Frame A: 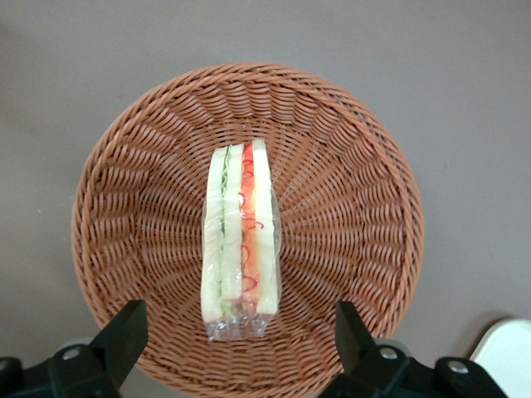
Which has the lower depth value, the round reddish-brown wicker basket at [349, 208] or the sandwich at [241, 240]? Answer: sandwich
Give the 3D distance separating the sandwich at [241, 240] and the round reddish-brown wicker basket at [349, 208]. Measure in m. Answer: 0.129
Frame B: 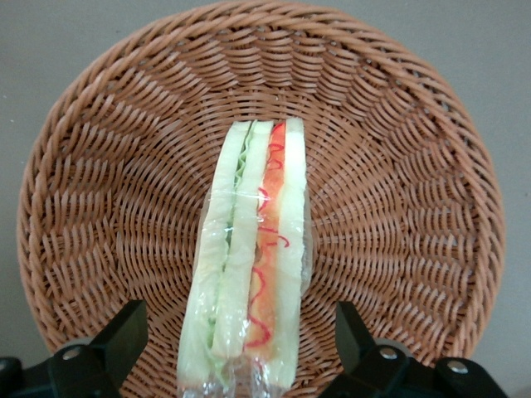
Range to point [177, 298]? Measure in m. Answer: 0.243
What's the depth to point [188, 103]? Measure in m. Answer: 0.220
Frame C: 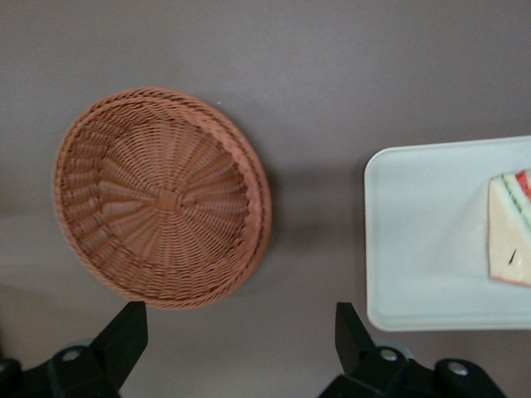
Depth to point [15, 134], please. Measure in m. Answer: 0.465
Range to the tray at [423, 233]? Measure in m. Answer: 0.435
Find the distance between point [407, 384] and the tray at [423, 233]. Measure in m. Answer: 0.377
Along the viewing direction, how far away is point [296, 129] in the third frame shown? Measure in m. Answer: 0.418
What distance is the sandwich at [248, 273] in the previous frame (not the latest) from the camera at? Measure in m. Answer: 0.140
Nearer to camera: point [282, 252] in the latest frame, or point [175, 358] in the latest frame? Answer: point [282, 252] in the latest frame
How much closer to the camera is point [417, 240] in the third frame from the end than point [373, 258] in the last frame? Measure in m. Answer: 0.188
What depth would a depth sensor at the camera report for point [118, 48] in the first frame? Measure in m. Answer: 0.297
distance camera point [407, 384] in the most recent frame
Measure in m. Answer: 0.098
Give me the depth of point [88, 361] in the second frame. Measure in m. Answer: 0.101
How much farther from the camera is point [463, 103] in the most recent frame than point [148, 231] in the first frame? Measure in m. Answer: 0.081
